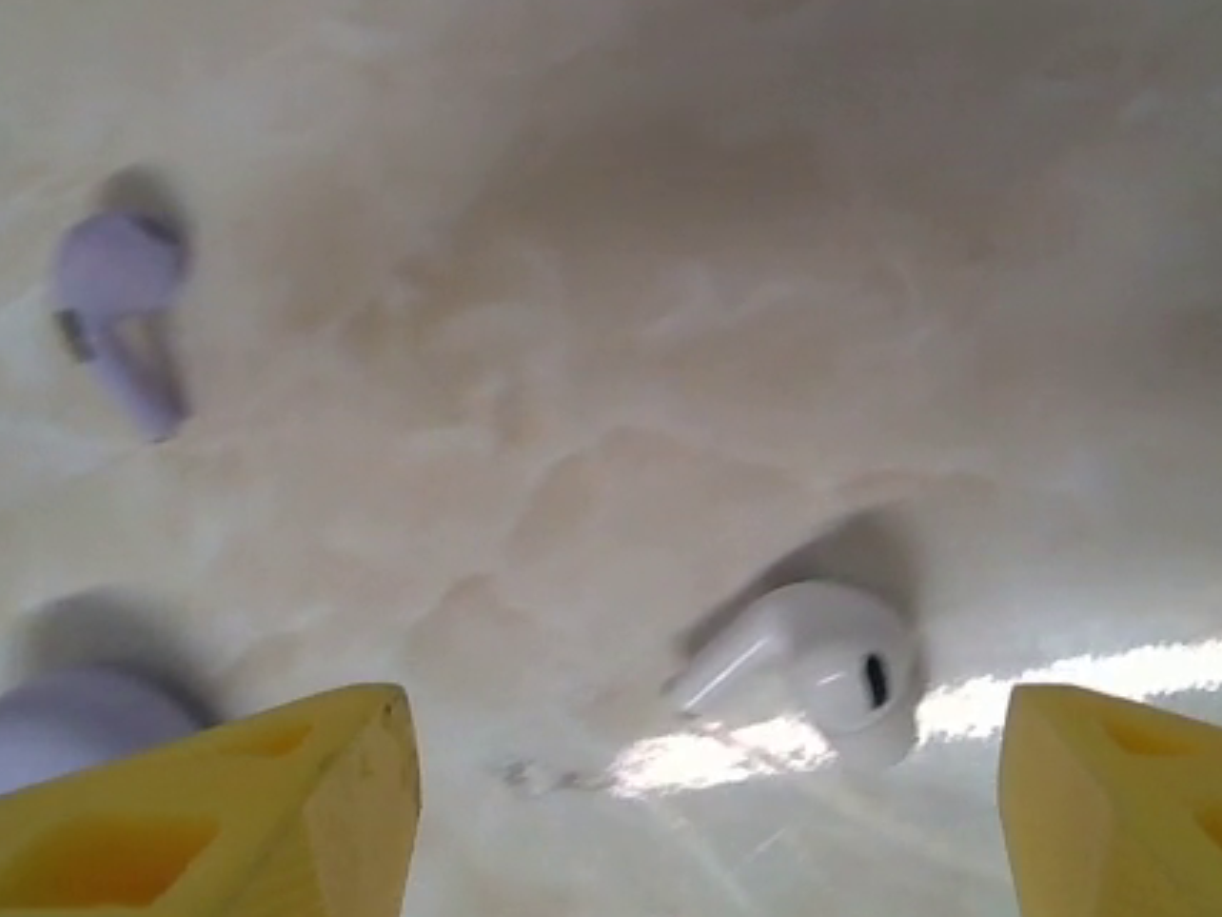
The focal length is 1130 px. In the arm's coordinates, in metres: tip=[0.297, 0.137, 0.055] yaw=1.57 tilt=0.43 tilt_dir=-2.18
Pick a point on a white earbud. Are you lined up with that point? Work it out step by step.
White earbud: at (846, 652)
Spot straight below the gripper: (841, 530)
Gap right in the picture ~ 0.003 m
Gap up in the picture ~ -0.012 m
Picture right, in the arm's axes = (cos(yaw), sin(yaw)) = (cos(1.57), sin(1.57)) = (0.001, 1.000)
Picture up, in the arm's axes = (-sin(yaw), cos(yaw)) = (-1.000, 0.001)
Move = gap right * picture right + gap up * picture up = 0.003 * (0.001, 1.000) + (-0.012) * (-1.000, 0.001) = (0.012, 0.003) m
Target = tip + move = (0.297, 0.137) + (0.012, 0.003) = (0.309, 0.140) m
Length of the move = sqrt(0.012**2 + 0.003**2) = 0.012 m
Lined up (within 0.02 m)? 0.012 < 0.02, so yes
